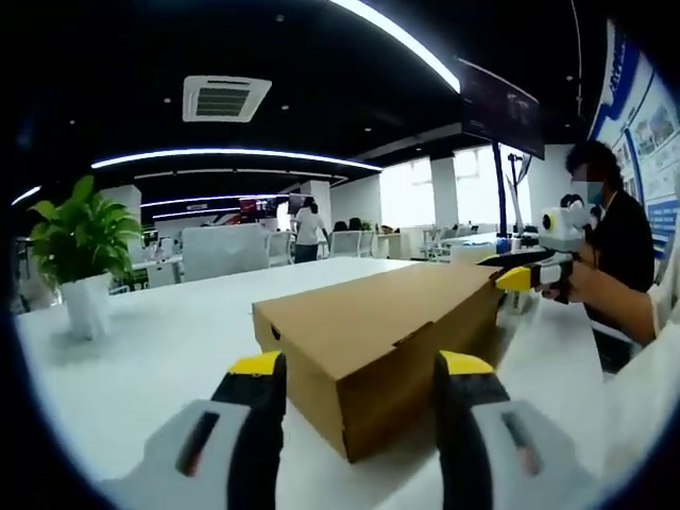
the surface at x=423, y=159 depth (from camera): 494.7 centimeters
the surface at x=515, y=172 to the surface at x=470, y=99 straight line: 114.8 centimeters
distance from the surface at x=235, y=194 to the surface at x=366, y=350: 646.0 centimeters
the surface at x=383, y=374 z-depth: 11.1 centimeters
est. distance the surface at x=383, y=374 to the surface at x=423, y=159: 567.3 centimeters
nearer of the surface at x=366, y=350 and the surface at x=514, y=334: The surface at x=366, y=350
the surface at x=515, y=172 depth from viewpoint: 139.1 centimeters
